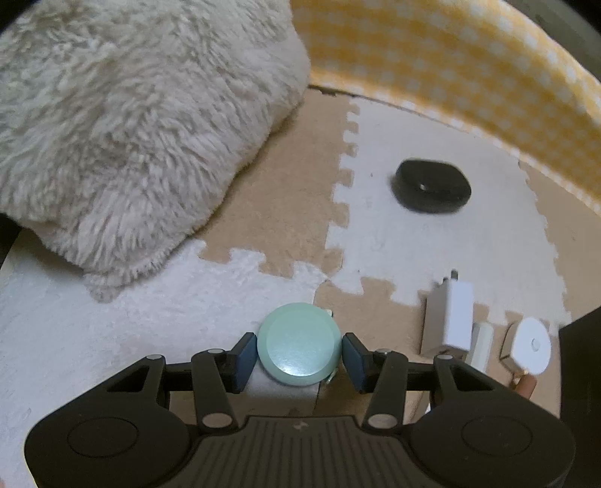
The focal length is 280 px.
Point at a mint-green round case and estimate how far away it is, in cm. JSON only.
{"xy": [299, 344], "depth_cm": 15.7}
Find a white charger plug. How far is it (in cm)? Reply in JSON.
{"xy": [455, 315], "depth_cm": 15.7}
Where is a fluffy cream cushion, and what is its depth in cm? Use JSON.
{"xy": [132, 124], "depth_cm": 11.6}
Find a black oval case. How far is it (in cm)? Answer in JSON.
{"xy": [432, 186], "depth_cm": 21.8}
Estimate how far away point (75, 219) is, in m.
0.124
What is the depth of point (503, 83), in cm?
22.7
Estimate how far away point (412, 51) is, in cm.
24.7
